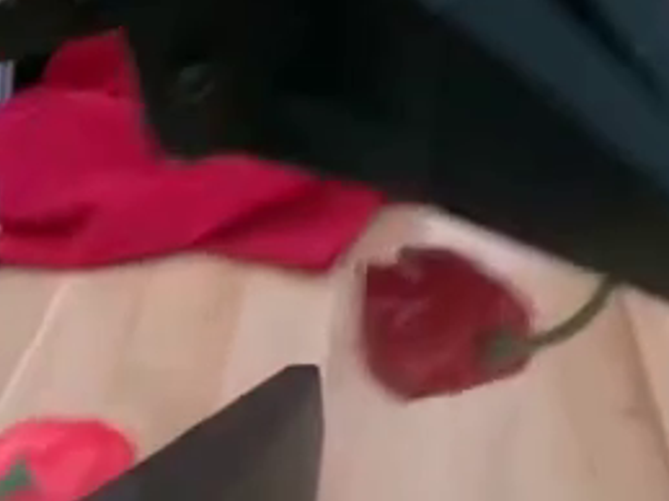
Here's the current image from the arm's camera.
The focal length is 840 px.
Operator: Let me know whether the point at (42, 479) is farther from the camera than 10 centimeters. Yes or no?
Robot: Yes.
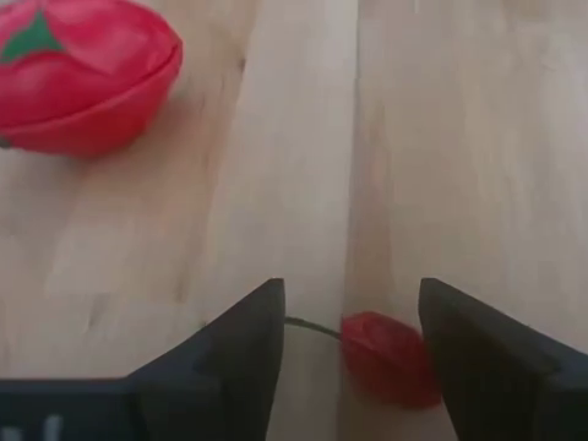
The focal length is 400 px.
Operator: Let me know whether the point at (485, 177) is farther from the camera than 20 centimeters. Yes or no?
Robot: No.
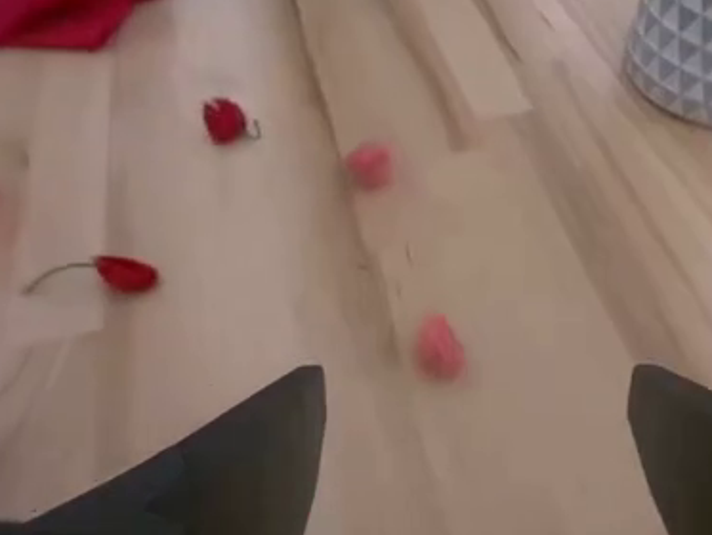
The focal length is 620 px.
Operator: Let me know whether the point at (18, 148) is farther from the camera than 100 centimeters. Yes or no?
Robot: No.
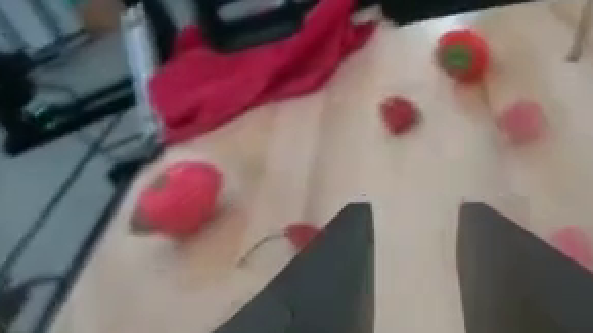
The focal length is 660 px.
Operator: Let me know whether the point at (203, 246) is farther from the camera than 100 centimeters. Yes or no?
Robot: No.
